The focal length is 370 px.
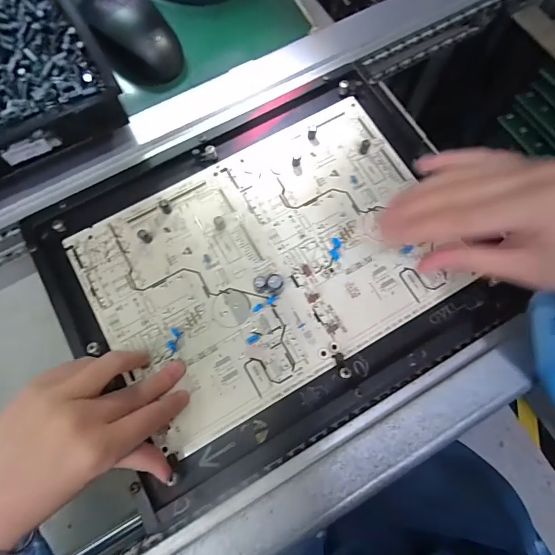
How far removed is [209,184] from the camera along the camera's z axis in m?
0.33

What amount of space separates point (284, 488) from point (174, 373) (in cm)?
11.0

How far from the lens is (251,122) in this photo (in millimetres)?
345

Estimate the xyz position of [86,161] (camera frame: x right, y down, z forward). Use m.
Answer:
(-0.167, -0.101, 0.326)

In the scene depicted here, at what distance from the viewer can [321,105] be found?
35.1 cm

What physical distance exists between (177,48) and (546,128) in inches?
18.21

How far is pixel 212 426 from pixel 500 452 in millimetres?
1026

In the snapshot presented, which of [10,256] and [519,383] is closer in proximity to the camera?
[519,383]

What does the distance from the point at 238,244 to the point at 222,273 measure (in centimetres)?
2.8

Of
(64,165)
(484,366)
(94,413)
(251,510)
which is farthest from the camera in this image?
(64,165)

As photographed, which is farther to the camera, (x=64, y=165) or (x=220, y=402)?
(x=64, y=165)

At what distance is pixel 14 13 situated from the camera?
0.32 meters

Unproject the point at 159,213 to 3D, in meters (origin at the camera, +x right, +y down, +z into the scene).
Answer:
(-0.100, -0.054, 0.317)

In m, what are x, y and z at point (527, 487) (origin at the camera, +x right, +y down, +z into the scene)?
(0.659, 0.553, 0.983)

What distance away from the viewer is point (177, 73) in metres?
0.35

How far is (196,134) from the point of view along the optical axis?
33.7cm

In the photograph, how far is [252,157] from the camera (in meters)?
0.33

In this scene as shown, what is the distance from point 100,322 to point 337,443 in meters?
0.20

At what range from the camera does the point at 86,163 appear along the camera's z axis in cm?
32.5

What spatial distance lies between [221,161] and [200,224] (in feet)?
0.20

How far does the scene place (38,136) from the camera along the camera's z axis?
0.872 feet

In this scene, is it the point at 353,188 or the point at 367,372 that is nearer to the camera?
the point at 367,372

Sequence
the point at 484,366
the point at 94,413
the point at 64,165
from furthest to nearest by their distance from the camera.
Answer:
the point at 64,165 > the point at 484,366 > the point at 94,413
